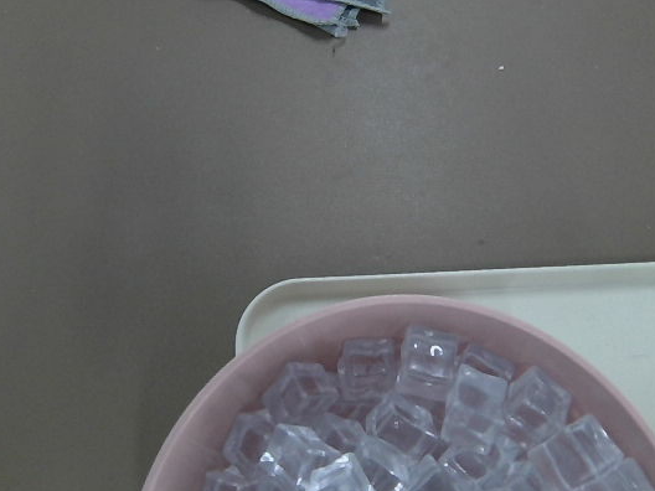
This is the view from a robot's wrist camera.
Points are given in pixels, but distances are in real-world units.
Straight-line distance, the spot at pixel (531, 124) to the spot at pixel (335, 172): 13 cm.
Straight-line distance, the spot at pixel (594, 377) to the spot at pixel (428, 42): 25 cm.
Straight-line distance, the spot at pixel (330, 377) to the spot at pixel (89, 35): 29 cm.
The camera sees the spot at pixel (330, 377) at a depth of 25 cm.
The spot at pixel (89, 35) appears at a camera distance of 39 cm.
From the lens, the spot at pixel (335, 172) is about 35 cm away.
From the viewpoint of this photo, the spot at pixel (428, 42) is 38 cm away.
